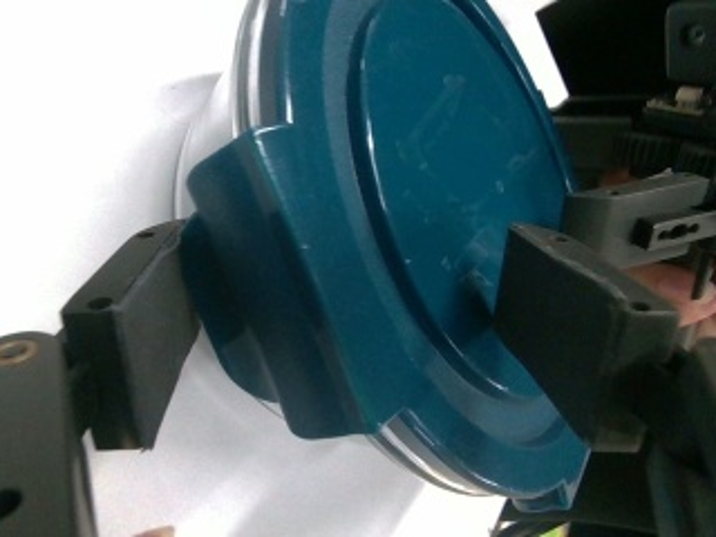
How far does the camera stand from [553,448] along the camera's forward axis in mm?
107

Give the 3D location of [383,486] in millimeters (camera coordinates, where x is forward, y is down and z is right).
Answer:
(170, 76, 9)

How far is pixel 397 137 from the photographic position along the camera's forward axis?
0.293ft

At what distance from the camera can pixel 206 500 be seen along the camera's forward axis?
4.70 inches

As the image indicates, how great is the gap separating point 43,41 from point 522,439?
0.476 feet

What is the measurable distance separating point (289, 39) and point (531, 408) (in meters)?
0.09

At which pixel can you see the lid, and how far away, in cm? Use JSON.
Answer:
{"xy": [424, 189], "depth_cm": 9.2}

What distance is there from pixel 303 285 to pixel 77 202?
0.257ft

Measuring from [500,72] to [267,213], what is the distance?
10.3cm

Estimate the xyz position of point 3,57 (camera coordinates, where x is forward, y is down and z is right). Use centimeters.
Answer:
(10.7, -5.0, -8.4)

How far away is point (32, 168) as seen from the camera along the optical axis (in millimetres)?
106

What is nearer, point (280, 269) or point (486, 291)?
point (280, 269)

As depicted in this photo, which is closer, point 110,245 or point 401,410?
point 401,410

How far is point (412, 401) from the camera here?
80mm

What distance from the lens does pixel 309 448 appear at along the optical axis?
149 millimetres

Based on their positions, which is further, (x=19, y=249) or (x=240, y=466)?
(x=240, y=466)

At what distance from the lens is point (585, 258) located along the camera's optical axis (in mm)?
81

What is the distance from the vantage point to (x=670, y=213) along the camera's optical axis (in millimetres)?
134
